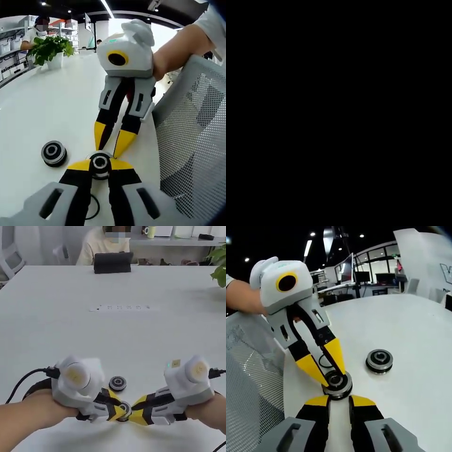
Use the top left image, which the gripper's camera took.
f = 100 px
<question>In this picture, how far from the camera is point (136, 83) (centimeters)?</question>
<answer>I'd say 13.7 centimeters.</answer>
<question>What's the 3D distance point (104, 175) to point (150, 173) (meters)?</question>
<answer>Around 0.071 meters.</answer>
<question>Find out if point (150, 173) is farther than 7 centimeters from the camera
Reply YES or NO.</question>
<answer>YES</answer>
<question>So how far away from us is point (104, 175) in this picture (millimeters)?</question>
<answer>I'd say 109 millimeters.</answer>
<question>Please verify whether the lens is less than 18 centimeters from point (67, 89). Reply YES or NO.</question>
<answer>NO</answer>
